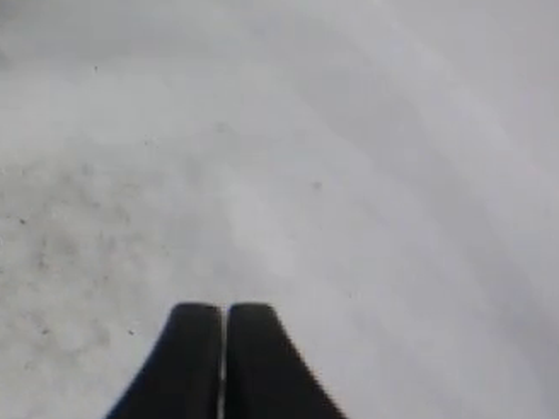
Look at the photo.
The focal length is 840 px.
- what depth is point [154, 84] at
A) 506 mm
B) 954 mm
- A) 506 mm
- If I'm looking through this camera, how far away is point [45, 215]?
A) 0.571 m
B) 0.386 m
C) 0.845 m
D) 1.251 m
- B) 0.386 m
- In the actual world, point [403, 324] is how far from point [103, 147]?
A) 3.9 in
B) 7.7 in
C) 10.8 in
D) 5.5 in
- B) 7.7 in
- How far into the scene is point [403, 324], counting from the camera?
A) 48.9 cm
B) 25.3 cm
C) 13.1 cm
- A) 48.9 cm
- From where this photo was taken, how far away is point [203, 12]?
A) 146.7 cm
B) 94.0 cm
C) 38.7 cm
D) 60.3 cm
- D) 60.3 cm
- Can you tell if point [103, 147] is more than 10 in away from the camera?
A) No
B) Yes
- B) Yes
